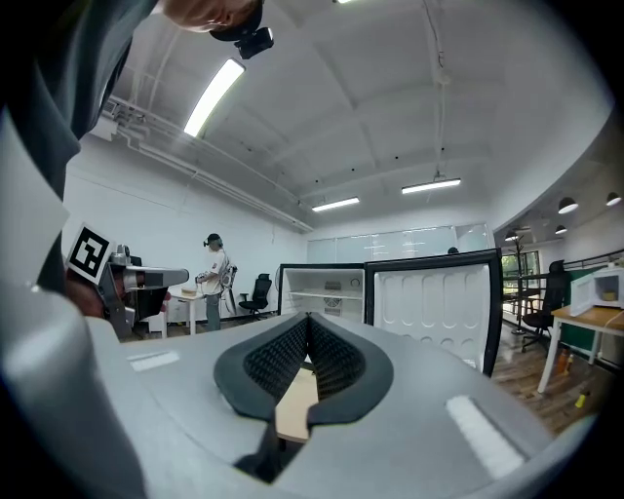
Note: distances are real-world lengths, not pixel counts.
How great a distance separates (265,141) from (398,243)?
4.42 m

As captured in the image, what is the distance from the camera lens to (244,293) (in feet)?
11.04

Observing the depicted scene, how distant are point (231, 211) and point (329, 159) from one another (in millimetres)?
2765

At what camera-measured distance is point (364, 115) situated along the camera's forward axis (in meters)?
2.13

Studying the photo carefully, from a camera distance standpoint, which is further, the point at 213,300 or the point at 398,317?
the point at 213,300

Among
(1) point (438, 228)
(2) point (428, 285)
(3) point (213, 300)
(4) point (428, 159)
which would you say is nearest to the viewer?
(2) point (428, 285)

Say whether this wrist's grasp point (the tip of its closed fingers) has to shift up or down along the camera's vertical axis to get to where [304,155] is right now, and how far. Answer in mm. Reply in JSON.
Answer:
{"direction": "up", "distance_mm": 2288}

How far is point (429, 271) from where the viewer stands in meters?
0.36

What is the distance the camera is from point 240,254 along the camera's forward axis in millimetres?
3465

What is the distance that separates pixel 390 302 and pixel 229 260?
94.75 inches

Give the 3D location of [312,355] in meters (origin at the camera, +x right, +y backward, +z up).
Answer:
(0.000, -0.095, -0.082)

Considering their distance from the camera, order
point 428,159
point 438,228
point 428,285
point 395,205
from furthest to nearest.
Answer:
1. point 395,205
2. point 438,228
3. point 428,159
4. point 428,285

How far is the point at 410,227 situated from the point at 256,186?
458.2cm

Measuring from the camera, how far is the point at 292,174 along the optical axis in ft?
13.22

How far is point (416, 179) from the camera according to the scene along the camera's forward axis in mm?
3452

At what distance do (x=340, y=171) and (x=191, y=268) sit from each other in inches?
168.21

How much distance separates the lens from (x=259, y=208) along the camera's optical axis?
3761mm

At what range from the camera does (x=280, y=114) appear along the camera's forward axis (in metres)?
2.21

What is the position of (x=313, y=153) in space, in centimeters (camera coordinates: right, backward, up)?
(3.5, -322.0, 224.2)

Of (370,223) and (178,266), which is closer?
(178,266)

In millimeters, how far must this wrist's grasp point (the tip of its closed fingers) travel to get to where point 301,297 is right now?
763

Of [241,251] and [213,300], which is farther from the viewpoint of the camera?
[241,251]

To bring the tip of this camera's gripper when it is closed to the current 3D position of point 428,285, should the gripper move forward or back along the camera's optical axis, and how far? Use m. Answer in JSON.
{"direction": "forward", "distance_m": 0.255}

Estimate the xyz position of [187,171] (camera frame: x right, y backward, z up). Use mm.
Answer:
(-2340, -2102, 1415)

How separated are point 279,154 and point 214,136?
157.6 centimetres

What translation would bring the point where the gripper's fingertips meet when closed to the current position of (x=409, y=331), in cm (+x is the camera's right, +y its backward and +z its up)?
(30.9, -26.6, -21.5)

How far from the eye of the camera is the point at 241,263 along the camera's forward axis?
3450 millimetres
